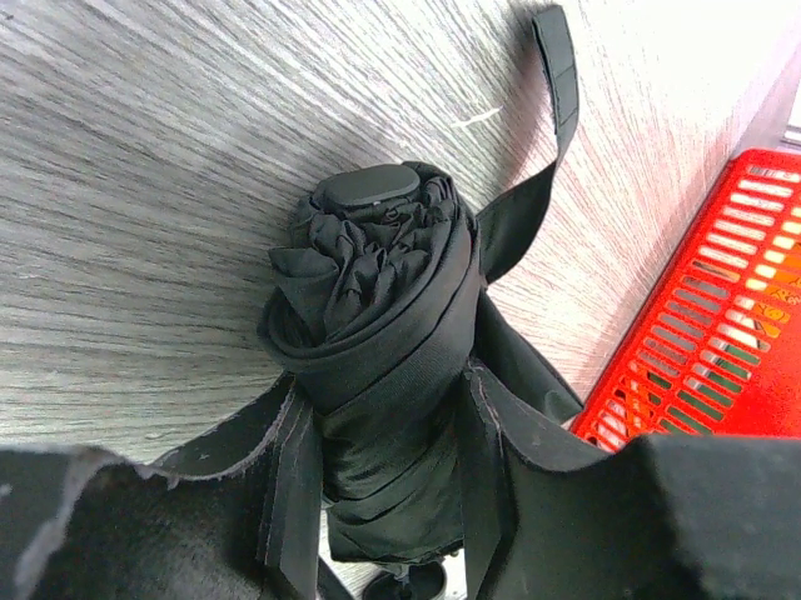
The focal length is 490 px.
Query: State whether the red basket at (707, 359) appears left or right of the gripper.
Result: right
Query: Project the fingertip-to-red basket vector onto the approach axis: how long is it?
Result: about 16.8 cm
